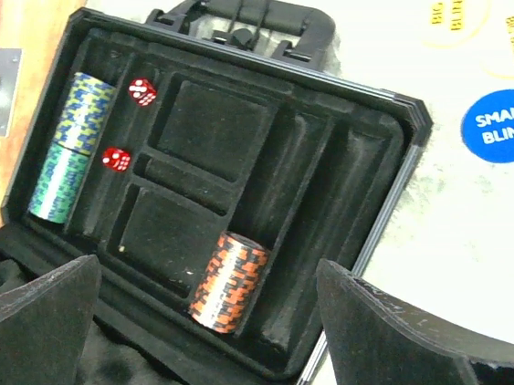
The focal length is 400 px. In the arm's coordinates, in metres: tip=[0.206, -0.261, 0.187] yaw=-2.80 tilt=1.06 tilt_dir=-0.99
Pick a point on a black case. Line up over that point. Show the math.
Black case: at (292, 178)
Going straight down, the gripper lands at: (300, 269)
Gap right in the picture: about -0.005 m
Gap up in the picture: about 0.070 m
Picture right, in the arm's axes = (cos(yaw), sin(yaw)) = (cos(-2.80), sin(-2.80)) = (-0.942, -0.335)
Picture up, in the arm's axes = (-sin(yaw), cos(yaw)) = (0.335, -0.942)
Move = gap right * picture right + gap up * picture up = -0.005 * (-0.942, -0.335) + 0.070 * (0.335, -0.942) = (0.028, -0.064) m
New position = tip + move = (0.206, -0.261) + (0.028, -0.064) = (0.234, -0.325) m
Length of the move = sqrt(0.028^2 + (-0.064)^2) = 0.070 m
Lined up already (within 0.02 m)? 0.070 >= 0.02, so no
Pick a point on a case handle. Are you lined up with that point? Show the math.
Case handle: at (302, 22)
Going straight down, the gripper lands at: (300, 269)
Gap right in the picture: about 0.009 m
Gap up in the picture: about 0.186 m
Picture right, in the arm's axes = (cos(yaw), sin(yaw)) = (cos(-2.80), sin(-2.80)) = (-0.942, -0.335)
Picture up, in the arm's axes = (-sin(yaw), cos(yaw)) = (0.335, -0.942)
Move = gap right * picture right + gap up * picture up = 0.009 * (-0.942, -0.335) + 0.186 * (0.335, -0.942) = (0.054, -0.178) m
New position = tip + move = (0.206, -0.261) + (0.054, -0.178) = (0.260, -0.439) m
Length of the move = sqrt(0.054^2 + (-0.178)^2) = 0.186 m
Lined up (within 0.02 m)? 0.186 >= 0.02, so no
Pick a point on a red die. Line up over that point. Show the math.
Red die: at (141, 90)
Going straight down, the gripper lands at: (300, 269)
Gap right in the picture: about -0.134 m
Gap up in the picture: about 0.156 m
Picture right, in the arm's axes = (cos(yaw), sin(yaw)) = (cos(-2.80), sin(-2.80)) = (-0.942, -0.335)
Picture up, in the arm's axes = (-sin(yaw), cos(yaw)) = (0.335, -0.942)
Move = gap right * picture right + gap up * picture up = -0.134 * (-0.942, -0.335) + 0.156 * (0.335, -0.942) = (0.178, -0.102) m
New position = tip + move = (0.206, -0.261) + (0.178, -0.102) = (0.384, -0.363) m
Length of the move = sqrt(0.178^2 + (-0.102)^2) = 0.205 m
Lined up already (within 0.02 m)? 0.205 >= 0.02, so no
